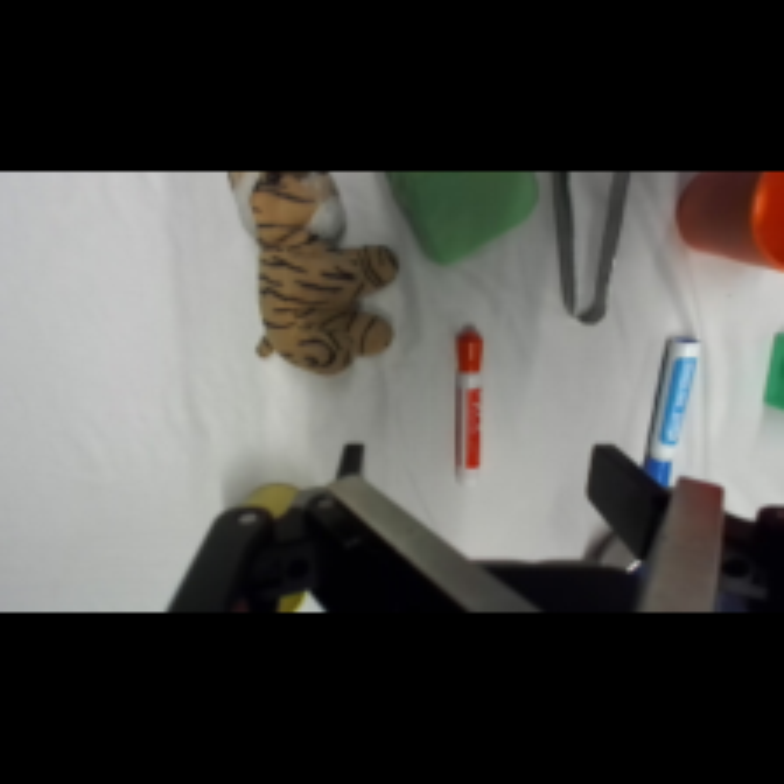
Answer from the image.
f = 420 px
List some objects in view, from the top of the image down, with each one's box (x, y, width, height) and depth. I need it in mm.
- tiger plush toy: [231, 172, 168, 202]; 245 mm
- green plastic container: [388, 172, 151, 94]; 263 mm
- metal tongs: [553, 172, 77, 154]; 292 mm
- orange cup: [679, 172, 105, 101]; 235 mm
- red marker: [458, 329, 25, 157]; 309 mm
- blue marker: [644, 340, 56, 146]; 308 mm

